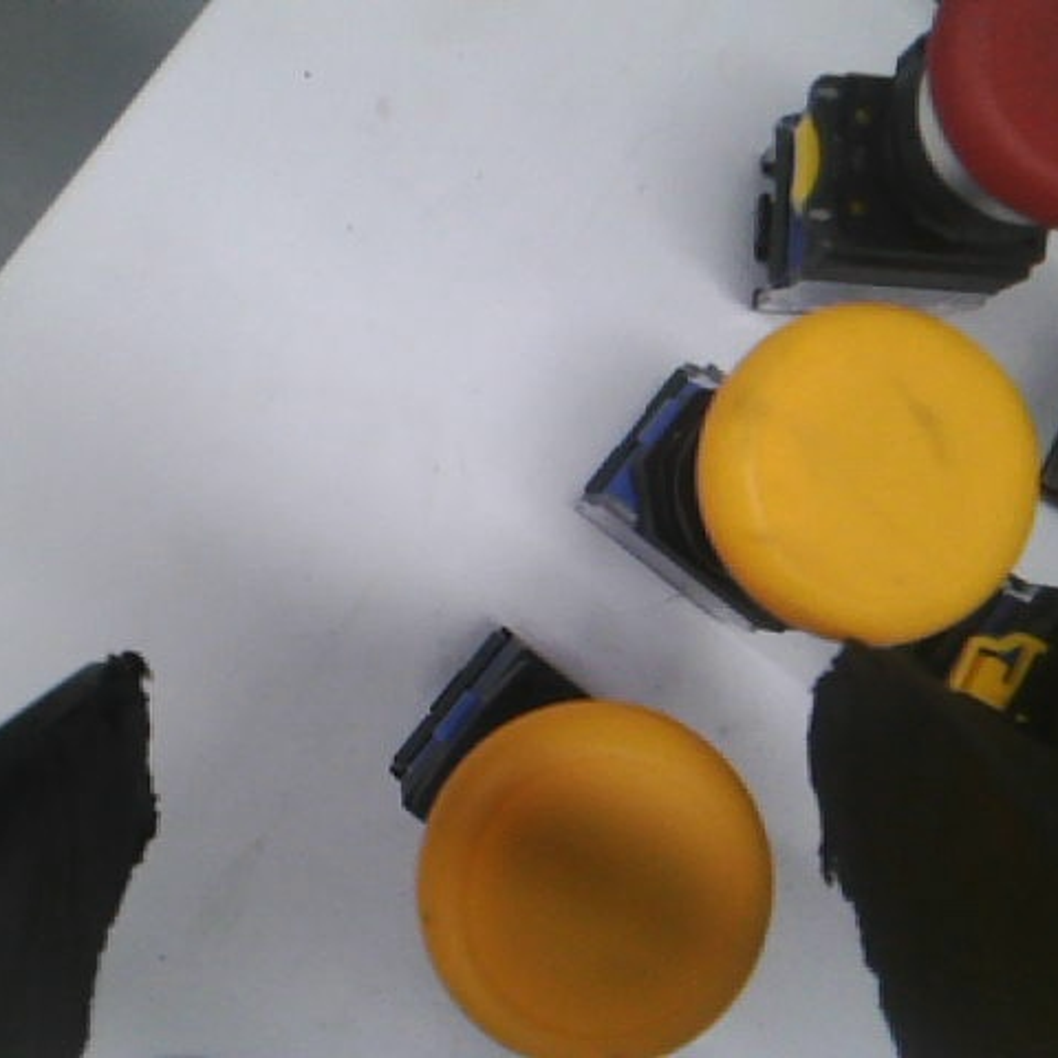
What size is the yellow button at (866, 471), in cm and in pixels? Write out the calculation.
Actual size ≈ 3.7 cm
Edge pixels: (749, 354), (989, 594)
Size in the image = sqrt((989 - 749)^2 + (594 - 354)^2) = 339 px
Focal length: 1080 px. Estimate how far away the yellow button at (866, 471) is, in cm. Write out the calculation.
Distance from the camera = focal length * actual size / size in the image = 1080 * 3.7 / 339 = 11.8 cm
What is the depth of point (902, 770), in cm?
10.0
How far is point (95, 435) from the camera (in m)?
0.19
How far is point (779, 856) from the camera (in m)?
0.19
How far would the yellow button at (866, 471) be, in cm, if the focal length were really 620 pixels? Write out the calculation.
Distance from the camera = focal length * actual size / size in the image = 620 * 3.7 / 339 = 6.8 cm
